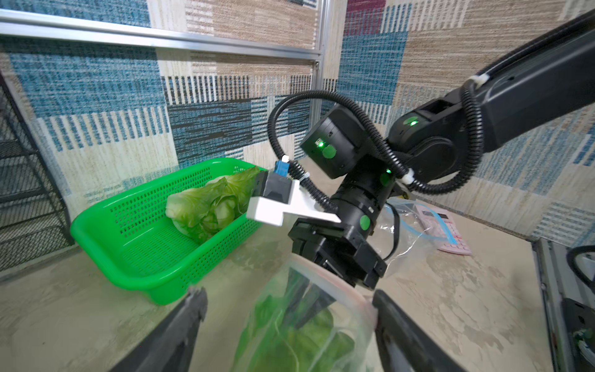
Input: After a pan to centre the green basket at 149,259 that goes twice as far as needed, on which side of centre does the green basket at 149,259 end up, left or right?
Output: right
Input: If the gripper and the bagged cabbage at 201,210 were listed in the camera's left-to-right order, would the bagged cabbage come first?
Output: yes
